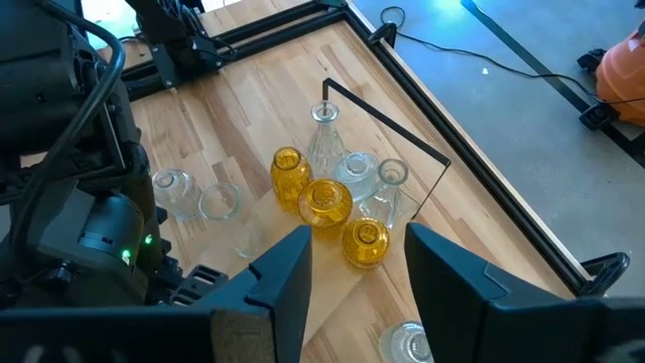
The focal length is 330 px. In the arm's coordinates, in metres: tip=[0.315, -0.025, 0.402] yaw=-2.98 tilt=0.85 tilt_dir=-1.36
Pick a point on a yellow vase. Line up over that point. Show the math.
Yellow vase: pixel (292, 176)
Where the gripper would land: (350, 328)
Offset right in the image ~ -0.072 m
Offset up in the image ~ 0.173 m
Image right, in the arm's axes = (cos(yaw), sin(yaw)) = (cos(-2.98), sin(-2.98)) = (-0.987, -0.161)
Image up, in the arm's axes = (-sin(yaw), cos(yaw)) = (0.161, -0.987)
Move = offset right * image right + offset up * image up = -0.072 * (-0.987, -0.161) + 0.173 * (0.161, -0.987) = (0.099, -0.159) m
New position = tip + move = (0.315, -0.025) + (0.099, -0.159) = (0.414, -0.184) m
Distance to move = sqrt(0.099**2 + (-0.159)**2) = 0.187 m
Lined up to begin with (within 0.02 m)? 0.187 >= 0.02, so no
